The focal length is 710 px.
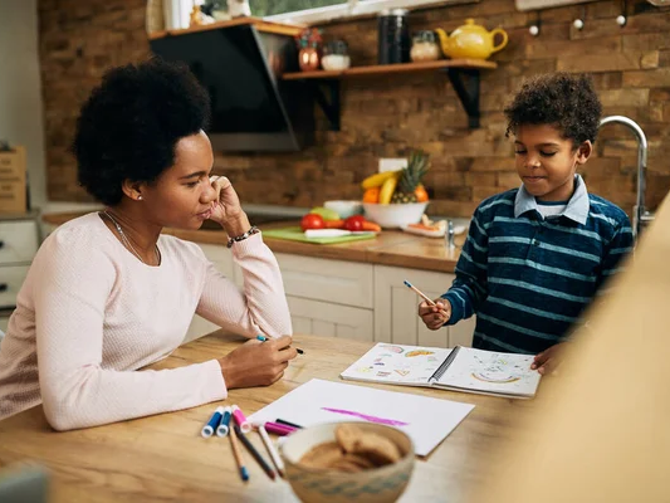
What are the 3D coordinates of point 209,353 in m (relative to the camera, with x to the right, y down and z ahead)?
(-0.26, 0.21, 1.46)

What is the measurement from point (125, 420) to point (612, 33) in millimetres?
2222

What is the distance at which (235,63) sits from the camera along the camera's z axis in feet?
10.9

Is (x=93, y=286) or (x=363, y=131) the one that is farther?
(x=363, y=131)

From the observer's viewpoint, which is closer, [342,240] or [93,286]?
[93,286]

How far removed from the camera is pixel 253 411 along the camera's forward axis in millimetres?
1129

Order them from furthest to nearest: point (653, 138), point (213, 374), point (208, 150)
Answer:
point (653, 138) → point (208, 150) → point (213, 374)

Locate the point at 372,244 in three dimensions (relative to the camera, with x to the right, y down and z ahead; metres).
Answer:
(0.14, -0.03, 2.64)

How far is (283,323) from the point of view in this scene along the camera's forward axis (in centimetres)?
159

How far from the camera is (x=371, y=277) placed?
8.34 feet

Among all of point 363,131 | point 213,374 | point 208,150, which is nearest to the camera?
point 213,374

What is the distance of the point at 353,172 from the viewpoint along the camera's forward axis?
3.38 metres

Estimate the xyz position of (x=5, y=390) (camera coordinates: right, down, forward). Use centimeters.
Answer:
(-62, 26, 135)

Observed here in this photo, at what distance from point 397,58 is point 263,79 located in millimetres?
673

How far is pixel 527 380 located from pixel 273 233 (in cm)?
181

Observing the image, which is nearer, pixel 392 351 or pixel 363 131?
pixel 392 351

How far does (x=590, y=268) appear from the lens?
1634mm

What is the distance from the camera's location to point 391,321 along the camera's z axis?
2512 millimetres

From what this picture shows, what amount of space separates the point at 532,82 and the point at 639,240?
0.67 metres

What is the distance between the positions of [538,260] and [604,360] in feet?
4.07

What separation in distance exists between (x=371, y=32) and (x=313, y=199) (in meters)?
0.85

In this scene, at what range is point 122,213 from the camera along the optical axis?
141 centimetres

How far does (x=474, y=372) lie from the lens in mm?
1264
